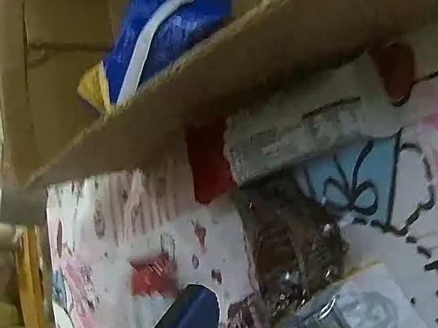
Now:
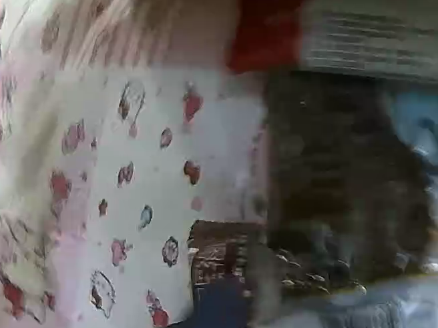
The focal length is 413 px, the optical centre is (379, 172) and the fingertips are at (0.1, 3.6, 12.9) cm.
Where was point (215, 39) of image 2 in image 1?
[197, 186]
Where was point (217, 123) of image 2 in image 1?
[218, 238]
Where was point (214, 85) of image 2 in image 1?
[208, 215]
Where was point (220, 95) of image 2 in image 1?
[214, 221]
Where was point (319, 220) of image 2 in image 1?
[276, 269]
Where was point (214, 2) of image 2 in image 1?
[184, 164]
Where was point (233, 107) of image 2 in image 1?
[223, 225]
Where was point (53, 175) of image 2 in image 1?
[137, 317]
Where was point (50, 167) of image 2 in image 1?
[133, 313]
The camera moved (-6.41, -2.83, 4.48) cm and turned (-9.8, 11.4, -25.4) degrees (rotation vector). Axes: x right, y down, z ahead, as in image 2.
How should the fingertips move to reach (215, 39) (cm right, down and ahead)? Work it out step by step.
In image 1: (197, 186)
Lens distortion: large, but it has little effect on this depth
With the camera's turn undone = (197, 186) rotated by (9.8, -11.4, 25.4) degrees = (114, 3)
Disparity in x = 114 - 215 = -101 px
Pixels from centre = 114 - 379 = -265 px
Depth = (focal length · move right - pixels from centre · move ahead) / disparity = (413 · (-6.41) - (-265) · 4.48) / (-101) = (-2647.33 - (-1187.2)) / (-101) = -1460.13 / (-101) = 14.5 cm
Right of the camera ≈ -6.3 cm
Down from the camera ≈ -5.2 cm
From the fingertips = (right, down, depth) - fingertips = (-6.3, -5.2, 14.5) - (0.1, 3.6, 12.9) = (-6.4, -8.8, 1.6) cm
Between the fingers? no
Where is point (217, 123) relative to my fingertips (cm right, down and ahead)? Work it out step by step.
In image 1: (218, 238)
Lens distortion: large, but it has little effect on this depth
With the camera's turn undone = (218, 238) rotated by (9.8, -11.4, 25.4) degrees = (117, 69)
Disparity in x = 117 - 217 = -100 px
Pixels from centre = 117 - 379 = -262 px
Depth = (focal length · move right - pixels from centre · move ahead) / disparity = (413 · (-6.41) - (-262) · 4.48) / (-100) = (-2647.33 - (-1173.76)) / (-100) = -1473.57 / (-100) = 14.7 cm
Right of the camera ≈ -6.2 cm
Down from the camera ≈ -1.9 cm
From the fingertips = (right, down, depth) - fingertips = (-6.2, -1.9, 14.7) - (0.1, 3.6, 12.9) = (-6.3, -5.5, 1.8) cm
Between the fingers? no
